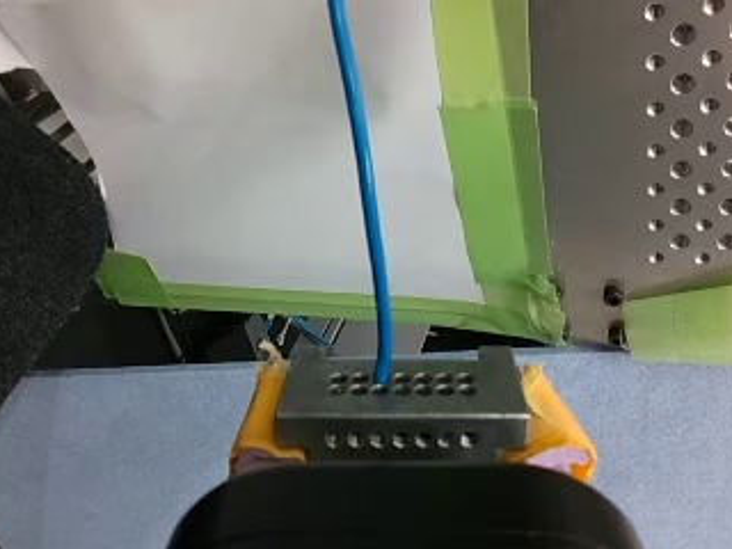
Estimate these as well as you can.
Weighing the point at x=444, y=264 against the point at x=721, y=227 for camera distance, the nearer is the point at x=721, y=227.
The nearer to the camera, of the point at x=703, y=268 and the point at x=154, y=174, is the point at x=703, y=268.
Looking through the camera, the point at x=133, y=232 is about 477mm away.
